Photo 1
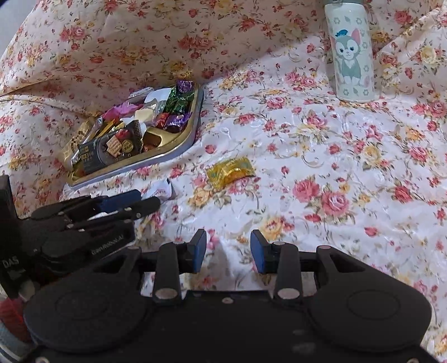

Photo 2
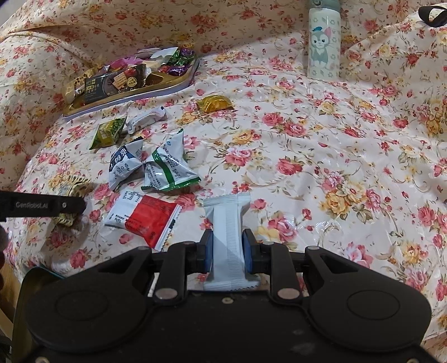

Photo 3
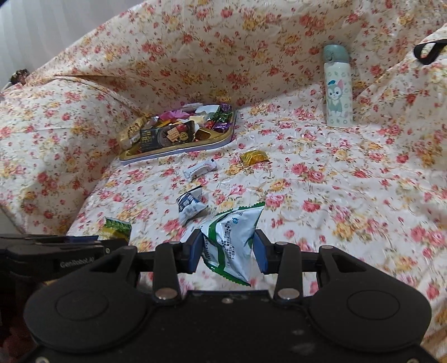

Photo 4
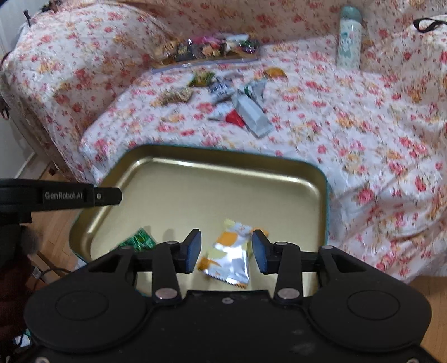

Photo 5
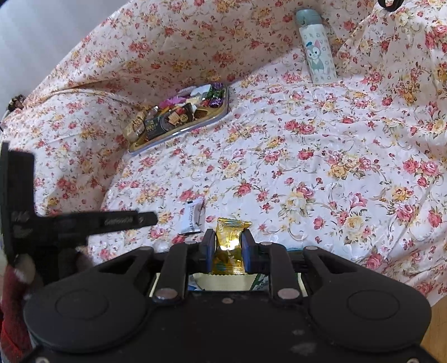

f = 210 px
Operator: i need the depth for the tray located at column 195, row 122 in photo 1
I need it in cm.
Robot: Looks like 29.9 cm.
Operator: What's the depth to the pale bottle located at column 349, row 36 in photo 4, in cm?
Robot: It's about 38.0 cm away.
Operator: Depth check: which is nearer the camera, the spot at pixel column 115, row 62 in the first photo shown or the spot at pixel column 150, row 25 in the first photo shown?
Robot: The closer one is the spot at pixel column 150, row 25 in the first photo shown.
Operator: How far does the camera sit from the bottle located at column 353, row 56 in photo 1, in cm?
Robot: I'd estimate 21.0 cm.
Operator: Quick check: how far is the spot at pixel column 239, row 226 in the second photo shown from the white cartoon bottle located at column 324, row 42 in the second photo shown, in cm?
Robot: Looks like 36.7 cm.
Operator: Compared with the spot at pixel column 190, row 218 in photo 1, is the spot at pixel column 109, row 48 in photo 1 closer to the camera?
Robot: no
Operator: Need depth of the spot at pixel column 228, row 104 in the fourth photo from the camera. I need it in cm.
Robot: I'd estimate 35.8 cm.
